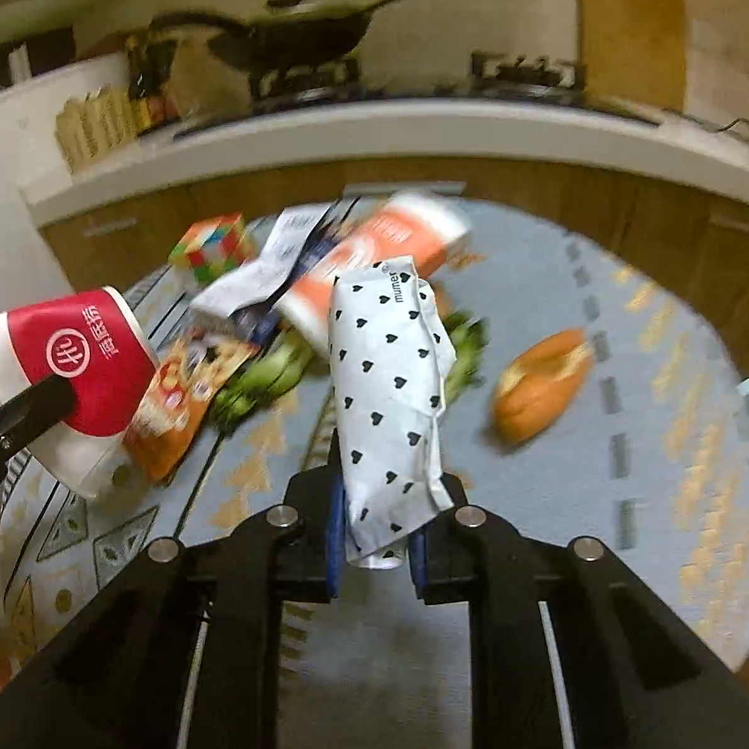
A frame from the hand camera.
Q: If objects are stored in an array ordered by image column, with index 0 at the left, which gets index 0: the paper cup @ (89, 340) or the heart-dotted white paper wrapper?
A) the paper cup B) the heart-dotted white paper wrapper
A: A) the paper cup
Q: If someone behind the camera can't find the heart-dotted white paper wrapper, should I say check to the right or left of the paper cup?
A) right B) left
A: A) right
